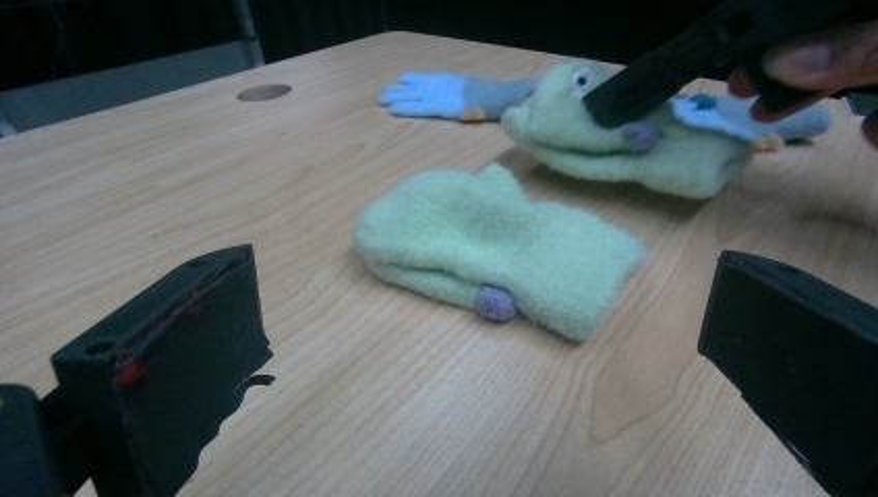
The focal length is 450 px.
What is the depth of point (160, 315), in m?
0.066
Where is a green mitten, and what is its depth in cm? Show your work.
Location: (498, 253)
Edges: (377, 198), (618, 287)
Size in pixels = √((618 - 377)² + (287 - 198)²) = 257 px
True size ≈ 10.5 cm
Depth = focal length · true size / size in pixels = 450 · 10.5 / 257 = 18.4 cm
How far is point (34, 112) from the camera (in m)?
1.096
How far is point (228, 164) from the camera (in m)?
0.298
